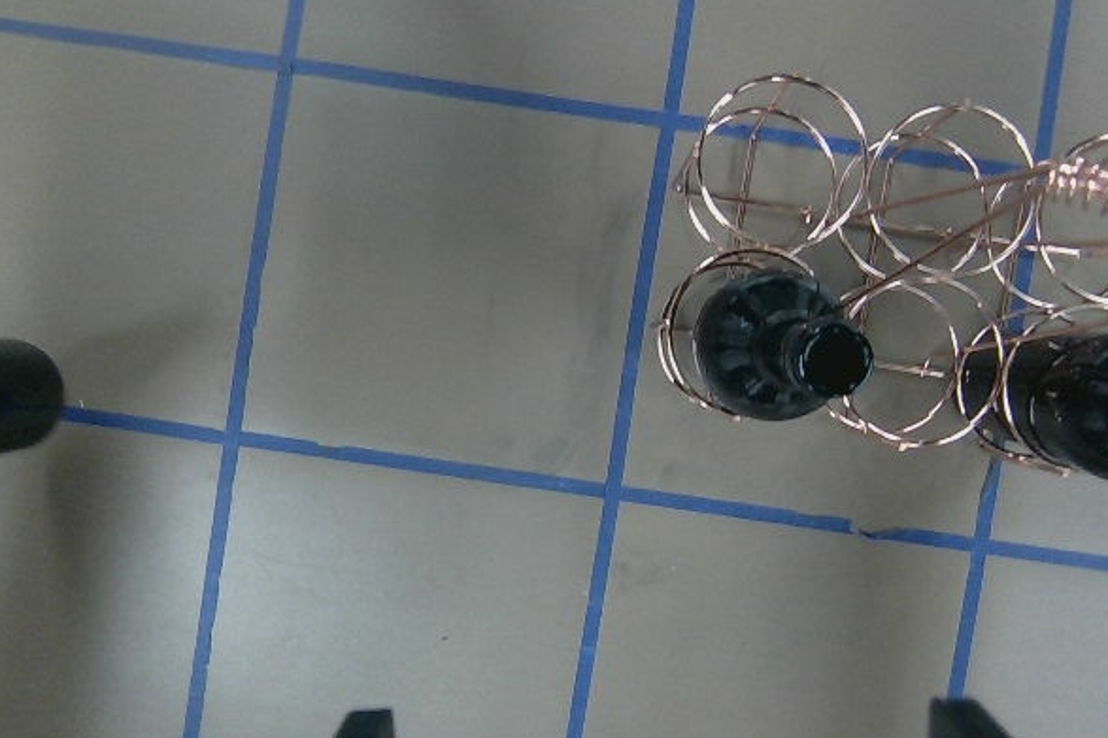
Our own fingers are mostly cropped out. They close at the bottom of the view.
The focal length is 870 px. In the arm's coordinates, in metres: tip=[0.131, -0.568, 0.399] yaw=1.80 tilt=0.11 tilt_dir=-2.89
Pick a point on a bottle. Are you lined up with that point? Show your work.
Bottle: pixel (1101, 404)
Where the gripper would land: (615, 500)
Error right in the picture ≈ 0.218 m
Error up in the picture ≈ 0.056 m
Picture right, in the arm's axes = (cos(yaw), sin(yaw)) = (cos(1.80), sin(1.80)) = (-0.227, 0.974)
Picture up, in the arm's axes = (-sin(yaw), cos(yaw)) = (-0.974, -0.227)
Move = error right × picture right + error up × picture up = 0.218 × (-0.227, 0.974) + 0.056 × (-0.974, -0.227) = (-0.104, 0.200) m
Goal = tip + move = (0.131, -0.568) + (-0.104, 0.200) = (0.027, -0.368) m
Length of the move = √((-0.104)² + 0.200²) = 0.225 m
Lined up (within 0.02 m)? 0.225 ≥ 0.02, so no
